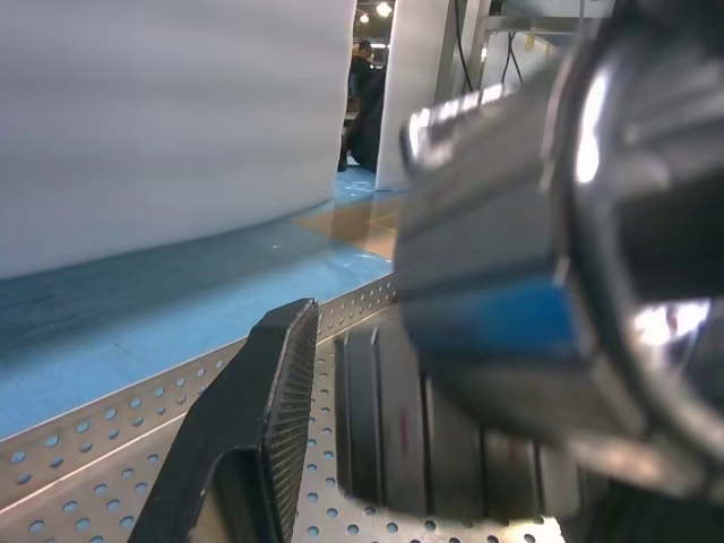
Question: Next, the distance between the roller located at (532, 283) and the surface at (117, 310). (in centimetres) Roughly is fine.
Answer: 43cm

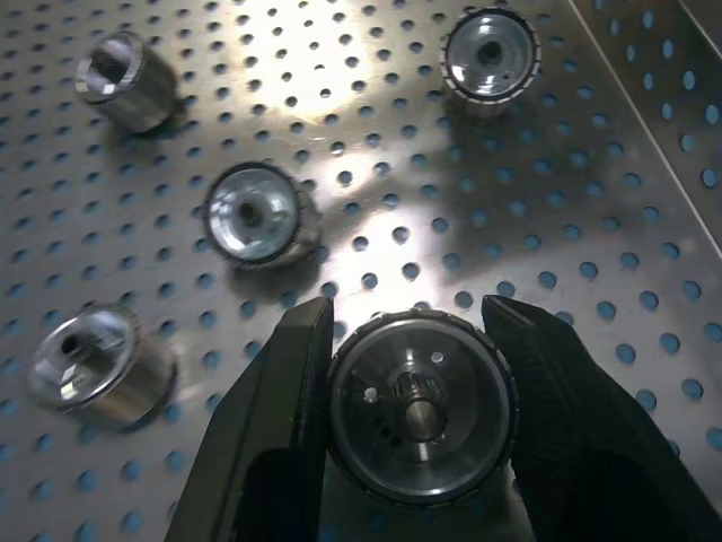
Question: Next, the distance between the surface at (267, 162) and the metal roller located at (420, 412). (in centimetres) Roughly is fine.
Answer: 13cm

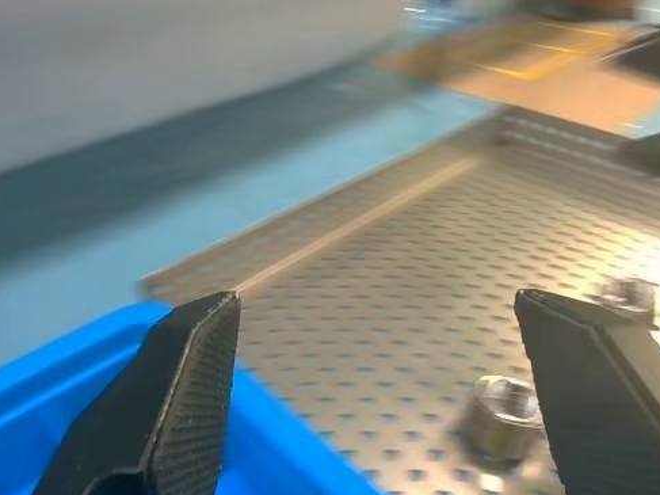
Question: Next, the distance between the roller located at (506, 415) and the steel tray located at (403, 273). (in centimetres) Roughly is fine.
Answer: 14cm

